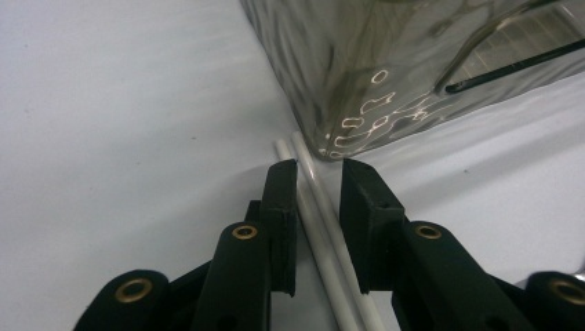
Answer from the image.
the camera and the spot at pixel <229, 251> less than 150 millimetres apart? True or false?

True

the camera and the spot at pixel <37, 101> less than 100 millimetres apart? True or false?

False

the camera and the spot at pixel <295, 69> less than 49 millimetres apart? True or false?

False

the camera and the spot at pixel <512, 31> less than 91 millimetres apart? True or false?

False

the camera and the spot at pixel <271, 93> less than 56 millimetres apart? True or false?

False

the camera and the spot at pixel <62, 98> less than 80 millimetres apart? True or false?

False

